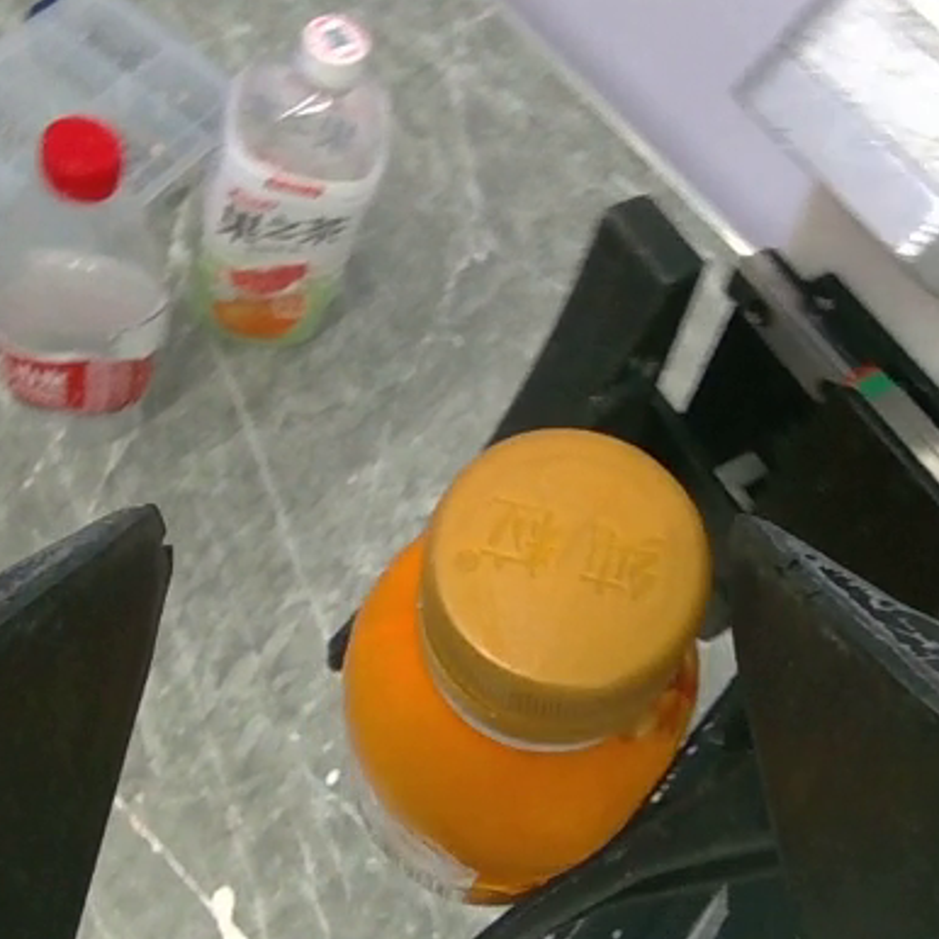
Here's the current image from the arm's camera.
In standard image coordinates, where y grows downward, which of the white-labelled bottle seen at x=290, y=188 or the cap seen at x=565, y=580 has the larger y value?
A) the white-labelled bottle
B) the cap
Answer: B) the cap
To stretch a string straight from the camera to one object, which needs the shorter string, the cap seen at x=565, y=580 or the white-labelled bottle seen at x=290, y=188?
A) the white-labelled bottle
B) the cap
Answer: B) the cap
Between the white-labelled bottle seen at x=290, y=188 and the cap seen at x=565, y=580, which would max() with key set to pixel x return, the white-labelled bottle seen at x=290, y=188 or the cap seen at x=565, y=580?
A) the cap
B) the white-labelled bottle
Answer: A) the cap
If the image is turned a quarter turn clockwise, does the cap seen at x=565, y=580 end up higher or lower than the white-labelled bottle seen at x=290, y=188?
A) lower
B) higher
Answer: A) lower
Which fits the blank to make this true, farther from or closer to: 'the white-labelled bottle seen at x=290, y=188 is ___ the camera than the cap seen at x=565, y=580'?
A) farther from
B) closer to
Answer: A) farther from
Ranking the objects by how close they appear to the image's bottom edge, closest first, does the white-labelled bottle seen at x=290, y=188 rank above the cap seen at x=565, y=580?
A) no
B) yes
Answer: A) no
